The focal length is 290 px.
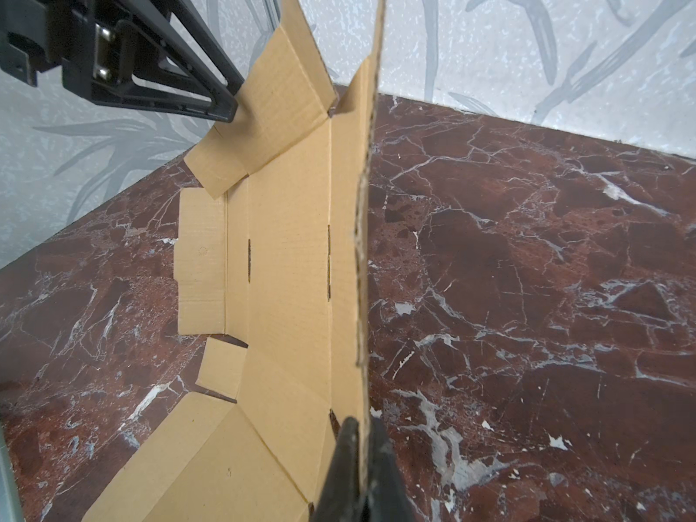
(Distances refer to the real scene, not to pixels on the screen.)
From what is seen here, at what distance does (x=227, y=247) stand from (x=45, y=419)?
246 mm

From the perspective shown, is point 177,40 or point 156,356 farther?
point 156,356

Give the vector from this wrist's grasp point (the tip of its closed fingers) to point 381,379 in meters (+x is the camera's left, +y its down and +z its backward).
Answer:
(-0.029, 0.051, -0.173)

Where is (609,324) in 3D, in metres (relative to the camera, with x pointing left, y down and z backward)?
(-0.238, 0.054, -0.257)

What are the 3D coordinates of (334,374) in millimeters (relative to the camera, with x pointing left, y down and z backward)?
(7, 53, -148)

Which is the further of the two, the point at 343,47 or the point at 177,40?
the point at 343,47

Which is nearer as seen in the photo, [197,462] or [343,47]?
[197,462]

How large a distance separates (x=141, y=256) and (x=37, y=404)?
0.188m

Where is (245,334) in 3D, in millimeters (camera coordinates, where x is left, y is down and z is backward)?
(93, 63, -272)

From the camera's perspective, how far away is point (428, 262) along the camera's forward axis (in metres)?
0.334

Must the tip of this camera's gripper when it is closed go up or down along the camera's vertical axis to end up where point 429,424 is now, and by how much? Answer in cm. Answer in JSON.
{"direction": "down", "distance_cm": 7.5}

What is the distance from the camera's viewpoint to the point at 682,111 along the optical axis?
1.184ft

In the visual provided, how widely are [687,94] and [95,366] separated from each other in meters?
0.761

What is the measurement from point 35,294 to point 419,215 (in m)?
0.536

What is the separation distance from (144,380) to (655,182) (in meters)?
0.617

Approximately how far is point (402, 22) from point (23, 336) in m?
0.717

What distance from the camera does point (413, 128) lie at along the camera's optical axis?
503mm

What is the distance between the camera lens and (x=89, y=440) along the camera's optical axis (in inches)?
11.23

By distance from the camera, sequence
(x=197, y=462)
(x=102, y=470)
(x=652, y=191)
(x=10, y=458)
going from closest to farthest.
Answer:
(x=197, y=462)
(x=102, y=470)
(x=10, y=458)
(x=652, y=191)

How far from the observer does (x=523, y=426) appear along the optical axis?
22.5 centimetres

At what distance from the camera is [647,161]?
1.190ft

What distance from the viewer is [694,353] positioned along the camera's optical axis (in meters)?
0.232

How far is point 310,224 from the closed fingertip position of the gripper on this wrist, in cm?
11.0

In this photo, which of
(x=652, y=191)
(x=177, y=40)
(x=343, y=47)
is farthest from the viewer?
(x=343, y=47)

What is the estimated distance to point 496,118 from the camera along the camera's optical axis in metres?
0.474

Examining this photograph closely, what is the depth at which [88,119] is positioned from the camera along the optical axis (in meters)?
0.545

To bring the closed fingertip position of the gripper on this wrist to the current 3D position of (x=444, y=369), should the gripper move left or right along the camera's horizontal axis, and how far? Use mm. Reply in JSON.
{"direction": "right", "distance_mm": 85}
